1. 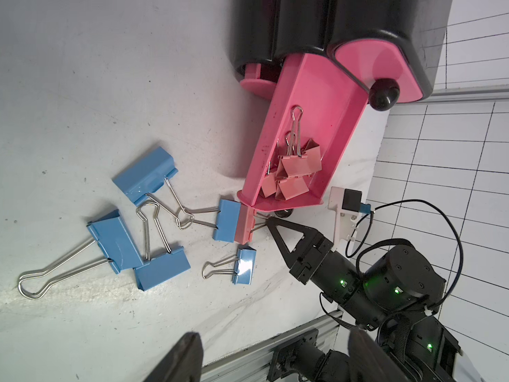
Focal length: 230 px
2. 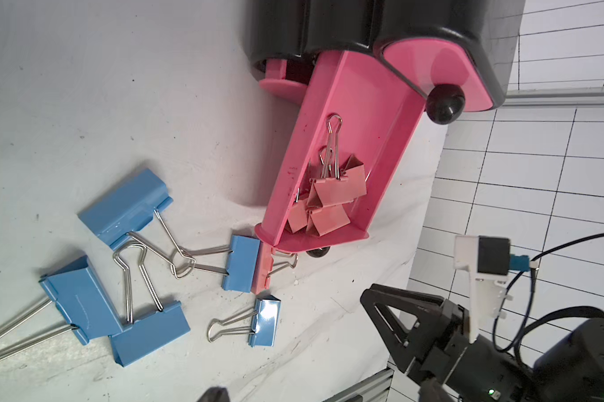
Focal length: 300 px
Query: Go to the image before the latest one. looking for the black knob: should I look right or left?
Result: right
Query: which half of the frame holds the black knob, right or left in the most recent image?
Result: right
